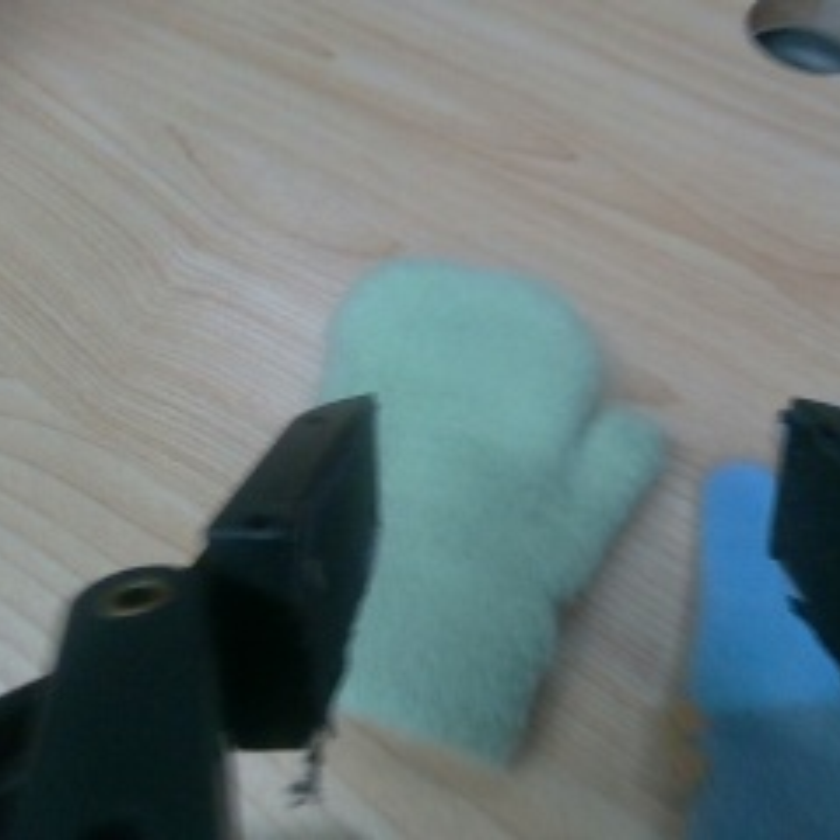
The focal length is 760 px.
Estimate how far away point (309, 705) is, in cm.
7.5
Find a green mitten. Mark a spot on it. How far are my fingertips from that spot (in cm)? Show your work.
Where the fingertips would meet: at (562, 463), depth ≈ 11.2 cm
Green mitten: at (523, 467), depth ≈ 17.3 cm
Ahead = object depth − fingertip depth = 17.3 − 11.2 = 6.1 cm
Right of the fingertips ≈ -0.4 cm
Down from the fingertips ≈ 0.4 cm
Total distance = √(ahead² + right² + down²) = √(6.1² + (-0.4)² + 0.4²) = 6.1 cm
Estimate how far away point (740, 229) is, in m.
0.233
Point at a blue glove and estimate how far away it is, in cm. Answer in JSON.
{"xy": [810, 782], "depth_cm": 14.9}
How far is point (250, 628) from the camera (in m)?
0.072
